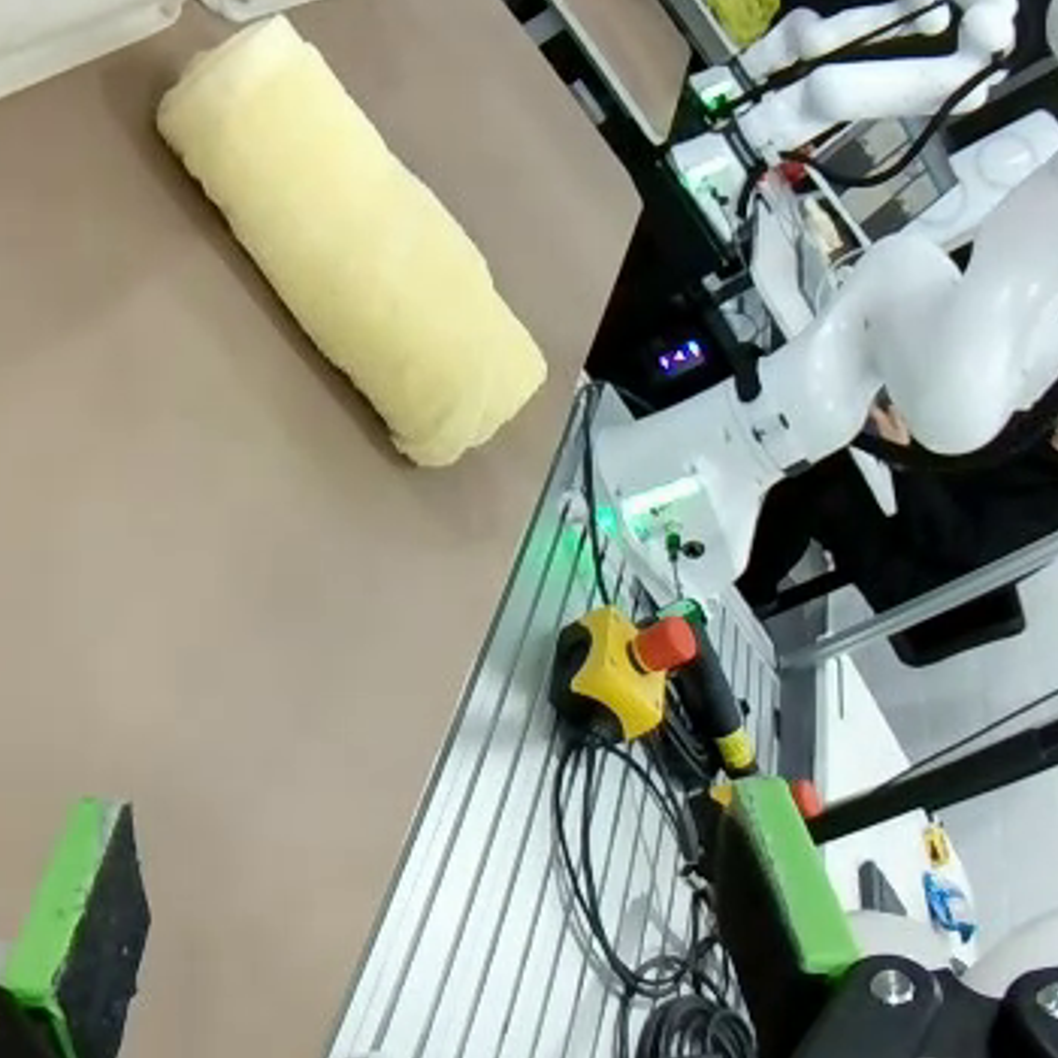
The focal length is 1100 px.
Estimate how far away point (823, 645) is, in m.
1.30
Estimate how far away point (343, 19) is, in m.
0.69
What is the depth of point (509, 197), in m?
0.78
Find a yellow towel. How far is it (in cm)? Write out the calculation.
Location: (352, 237)
Edges: (203, 55), (501, 428)
Size in pixels = √((501 − 203)² + (428 − 55)²) = 477 px
True size ≈ 21.1 cm
Depth = focal length × true size / size in pixels = 1100 × 21.1 / 477 = 48.7 cm
